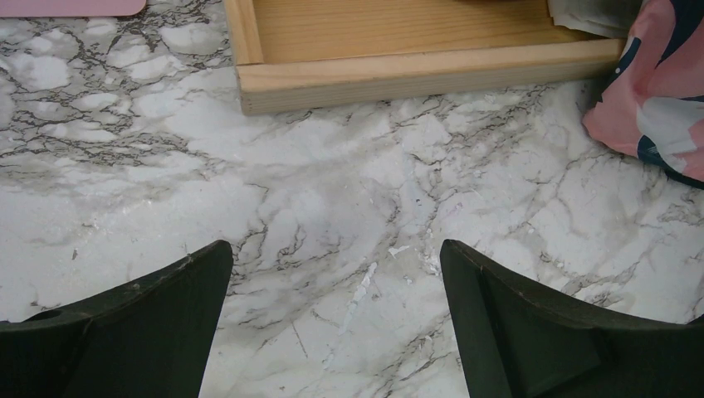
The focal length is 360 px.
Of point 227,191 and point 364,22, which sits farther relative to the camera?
point 364,22

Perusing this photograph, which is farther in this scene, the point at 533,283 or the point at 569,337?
the point at 533,283

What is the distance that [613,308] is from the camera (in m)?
0.345

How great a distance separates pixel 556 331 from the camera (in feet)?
0.221

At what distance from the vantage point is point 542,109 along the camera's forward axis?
0.330 m

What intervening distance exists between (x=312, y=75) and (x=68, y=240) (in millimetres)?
186

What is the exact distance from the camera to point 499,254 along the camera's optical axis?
0.312 metres

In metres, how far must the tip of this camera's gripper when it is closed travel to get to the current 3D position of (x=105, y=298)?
0.083

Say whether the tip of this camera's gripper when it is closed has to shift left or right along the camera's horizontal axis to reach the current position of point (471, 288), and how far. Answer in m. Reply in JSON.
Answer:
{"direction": "right", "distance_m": 0.044}

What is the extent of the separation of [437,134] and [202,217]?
0.637ft

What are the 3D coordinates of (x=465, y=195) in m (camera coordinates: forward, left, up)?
(0.304, -0.093, 0.007)

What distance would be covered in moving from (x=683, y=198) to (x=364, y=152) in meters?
0.355

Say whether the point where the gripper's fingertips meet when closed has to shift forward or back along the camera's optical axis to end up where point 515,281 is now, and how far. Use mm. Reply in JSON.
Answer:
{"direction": "back", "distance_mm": 52}

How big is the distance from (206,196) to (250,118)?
0.207 ft

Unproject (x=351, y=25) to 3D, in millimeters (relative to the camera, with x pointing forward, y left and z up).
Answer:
(277, 3, 138)

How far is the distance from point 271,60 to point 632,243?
0.379 m

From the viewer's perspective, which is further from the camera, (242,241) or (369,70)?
(242,241)

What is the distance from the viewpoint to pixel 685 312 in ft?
1.215

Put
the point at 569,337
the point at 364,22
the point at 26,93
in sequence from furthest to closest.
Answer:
the point at 364,22
the point at 26,93
the point at 569,337

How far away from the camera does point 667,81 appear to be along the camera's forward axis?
27.4 centimetres

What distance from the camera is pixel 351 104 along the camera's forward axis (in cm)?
27.9

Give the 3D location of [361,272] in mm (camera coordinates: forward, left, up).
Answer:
(277, -5, -53)

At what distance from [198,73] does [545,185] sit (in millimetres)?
303

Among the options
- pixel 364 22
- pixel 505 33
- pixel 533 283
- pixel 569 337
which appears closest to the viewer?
pixel 569 337

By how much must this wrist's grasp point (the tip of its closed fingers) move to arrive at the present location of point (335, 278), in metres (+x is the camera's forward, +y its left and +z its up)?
(0.122, 0.008, -0.038)

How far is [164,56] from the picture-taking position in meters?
0.245

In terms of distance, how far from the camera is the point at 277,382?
0.257 meters
